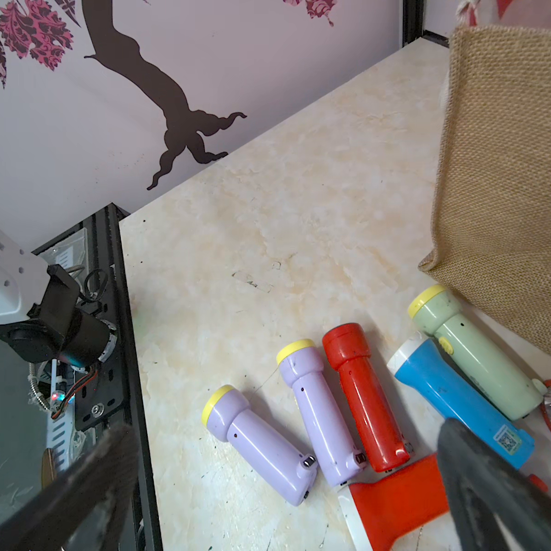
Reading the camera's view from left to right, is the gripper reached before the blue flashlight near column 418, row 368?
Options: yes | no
yes
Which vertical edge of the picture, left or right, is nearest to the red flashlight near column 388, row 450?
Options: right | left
right
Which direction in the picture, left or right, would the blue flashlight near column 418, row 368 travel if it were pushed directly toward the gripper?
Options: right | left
left
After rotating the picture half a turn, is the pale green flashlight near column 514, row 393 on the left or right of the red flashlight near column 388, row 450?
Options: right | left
left
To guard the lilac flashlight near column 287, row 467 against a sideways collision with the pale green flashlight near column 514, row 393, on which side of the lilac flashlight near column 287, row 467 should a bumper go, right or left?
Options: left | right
right
